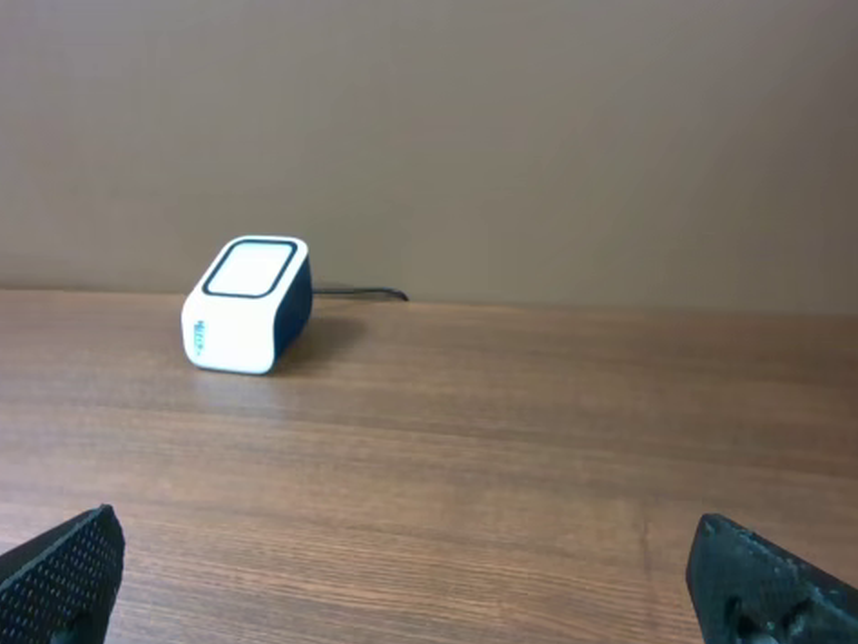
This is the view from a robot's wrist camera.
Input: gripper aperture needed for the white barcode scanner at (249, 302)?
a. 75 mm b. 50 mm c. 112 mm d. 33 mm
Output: c.
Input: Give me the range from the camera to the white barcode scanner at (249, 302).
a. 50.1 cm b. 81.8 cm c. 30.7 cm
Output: a.
